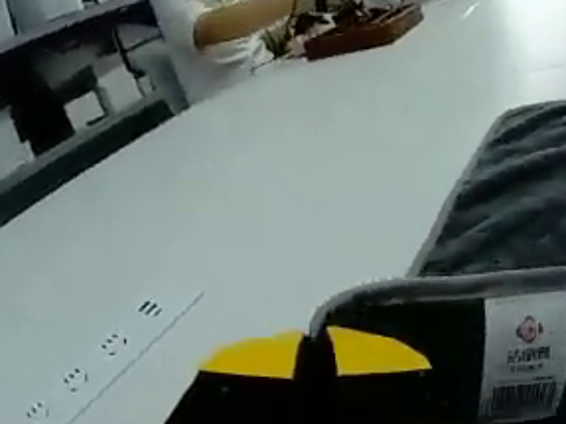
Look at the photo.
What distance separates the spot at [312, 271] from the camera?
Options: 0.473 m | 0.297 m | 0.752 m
0.297 m
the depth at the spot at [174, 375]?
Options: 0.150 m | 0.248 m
0.248 m
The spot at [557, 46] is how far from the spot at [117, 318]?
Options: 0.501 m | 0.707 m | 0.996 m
0.707 m
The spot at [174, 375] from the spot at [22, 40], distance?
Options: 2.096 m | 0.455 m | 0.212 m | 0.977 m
2.096 m
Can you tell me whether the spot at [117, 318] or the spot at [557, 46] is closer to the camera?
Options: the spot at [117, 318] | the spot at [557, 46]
the spot at [117, 318]
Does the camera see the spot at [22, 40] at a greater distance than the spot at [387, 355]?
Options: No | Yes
Yes
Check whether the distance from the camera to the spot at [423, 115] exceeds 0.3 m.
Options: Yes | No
Yes
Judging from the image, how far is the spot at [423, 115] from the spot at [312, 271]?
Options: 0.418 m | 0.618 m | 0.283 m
0.283 m
